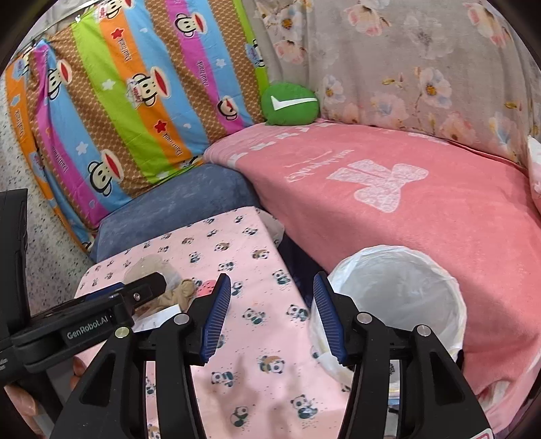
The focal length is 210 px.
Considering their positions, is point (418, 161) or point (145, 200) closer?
point (418, 161)

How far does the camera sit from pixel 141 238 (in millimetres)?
651

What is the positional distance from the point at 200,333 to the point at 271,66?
1419mm

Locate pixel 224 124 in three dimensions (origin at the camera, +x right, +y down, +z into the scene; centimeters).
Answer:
(-26.6, -58.0, 106.3)

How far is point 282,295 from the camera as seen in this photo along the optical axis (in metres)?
0.339

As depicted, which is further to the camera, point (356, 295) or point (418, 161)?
point (418, 161)

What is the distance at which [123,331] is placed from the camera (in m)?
0.062

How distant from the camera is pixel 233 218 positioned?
56.7 centimetres

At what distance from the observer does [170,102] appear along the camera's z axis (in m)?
0.804

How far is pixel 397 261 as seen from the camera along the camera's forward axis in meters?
0.333

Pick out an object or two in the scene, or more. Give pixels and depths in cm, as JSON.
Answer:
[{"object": "bin", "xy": [399, 290], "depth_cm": 36.2}]

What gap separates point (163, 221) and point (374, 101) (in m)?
1.077

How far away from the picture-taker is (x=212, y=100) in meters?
0.937

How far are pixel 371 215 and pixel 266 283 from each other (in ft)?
0.814

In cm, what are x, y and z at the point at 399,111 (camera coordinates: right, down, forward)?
(58.7, -53.3, 72.2)

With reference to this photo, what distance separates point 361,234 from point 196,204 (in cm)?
60.4

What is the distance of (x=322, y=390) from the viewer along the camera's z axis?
20.2 centimetres

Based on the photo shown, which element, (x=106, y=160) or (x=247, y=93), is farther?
(x=247, y=93)
